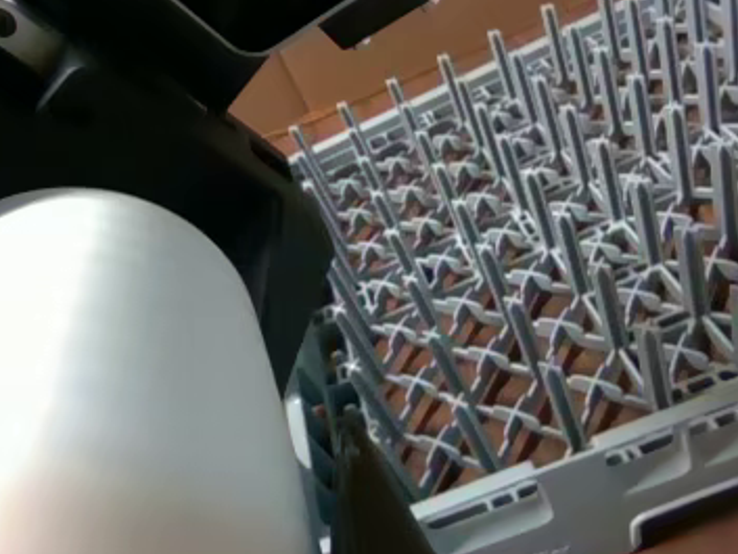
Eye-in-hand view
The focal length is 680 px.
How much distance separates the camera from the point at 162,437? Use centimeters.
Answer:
6.5 cm.
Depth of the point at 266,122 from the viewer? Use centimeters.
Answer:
83.6 cm.
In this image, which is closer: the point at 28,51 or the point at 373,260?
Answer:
The point at 28,51.
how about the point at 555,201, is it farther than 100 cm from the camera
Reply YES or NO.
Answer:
NO.
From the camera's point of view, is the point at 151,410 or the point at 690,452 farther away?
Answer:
The point at 690,452.
